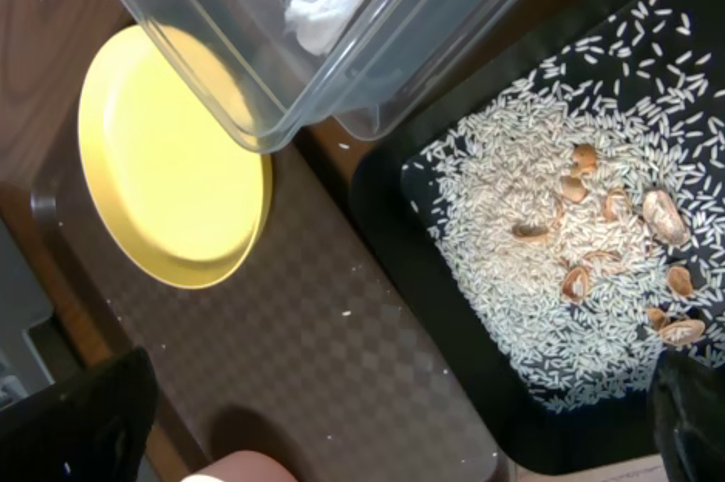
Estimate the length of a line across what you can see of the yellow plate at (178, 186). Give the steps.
True size ≈ 17.6 cm
Edge pixels: (82, 89), (247, 254)
Apparent size = √((247 − 82)² + (254 − 89)²) = 233 px
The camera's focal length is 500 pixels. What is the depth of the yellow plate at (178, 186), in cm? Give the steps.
Depth = focal length × true size / apparent size = 500 × 17.6 / 233 = 37.8 cm
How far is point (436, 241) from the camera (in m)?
0.29
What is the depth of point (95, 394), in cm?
7.8
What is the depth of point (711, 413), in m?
0.07
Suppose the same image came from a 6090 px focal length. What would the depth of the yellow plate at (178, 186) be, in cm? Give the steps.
Depth = focal length × true size / apparent size = 6090 × 17.6 / 233 = 460.0 cm
